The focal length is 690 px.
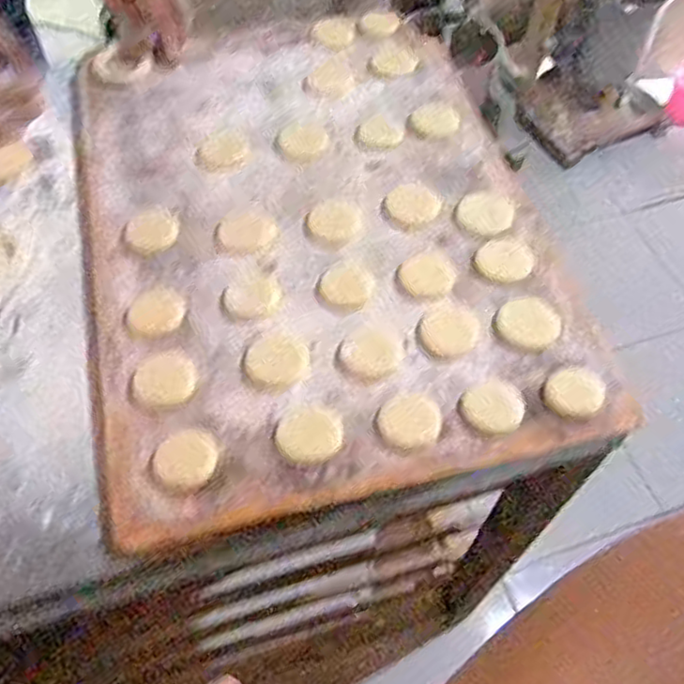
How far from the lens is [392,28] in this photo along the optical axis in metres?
0.844

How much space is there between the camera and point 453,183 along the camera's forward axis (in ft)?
2.313

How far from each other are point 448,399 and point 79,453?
0.312m

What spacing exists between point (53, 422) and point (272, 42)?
1.756 ft

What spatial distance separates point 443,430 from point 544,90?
1950 millimetres

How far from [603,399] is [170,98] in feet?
1.862

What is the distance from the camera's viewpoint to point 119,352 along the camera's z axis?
0.604 metres

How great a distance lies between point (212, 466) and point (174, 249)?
0.752 ft

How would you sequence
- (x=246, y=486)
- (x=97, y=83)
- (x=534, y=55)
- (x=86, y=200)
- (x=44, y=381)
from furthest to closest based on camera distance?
(x=534, y=55)
(x=97, y=83)
(x=86, y=200)
(x=44, y=381)
(x=246, y=486)

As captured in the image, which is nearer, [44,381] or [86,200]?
[44,381]

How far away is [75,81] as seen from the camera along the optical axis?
2.611 feet

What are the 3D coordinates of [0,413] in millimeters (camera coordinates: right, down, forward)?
(-296, 62, 595)

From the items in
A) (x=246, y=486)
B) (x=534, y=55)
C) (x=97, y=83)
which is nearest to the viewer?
(x=246, y=486)

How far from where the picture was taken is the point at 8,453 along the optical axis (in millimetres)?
575

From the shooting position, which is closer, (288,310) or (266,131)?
(288,310)

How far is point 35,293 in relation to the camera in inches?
26.13

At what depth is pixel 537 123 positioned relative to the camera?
2.042 metres

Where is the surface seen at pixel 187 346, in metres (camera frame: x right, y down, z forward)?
(-0.136, 0.004, 0.604)

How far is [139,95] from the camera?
2.571 feet

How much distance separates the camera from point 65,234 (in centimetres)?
70.1

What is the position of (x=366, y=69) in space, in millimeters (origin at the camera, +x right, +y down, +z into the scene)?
(29, -323, 815)

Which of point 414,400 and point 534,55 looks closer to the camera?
point 414,400

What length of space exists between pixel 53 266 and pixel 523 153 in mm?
1769
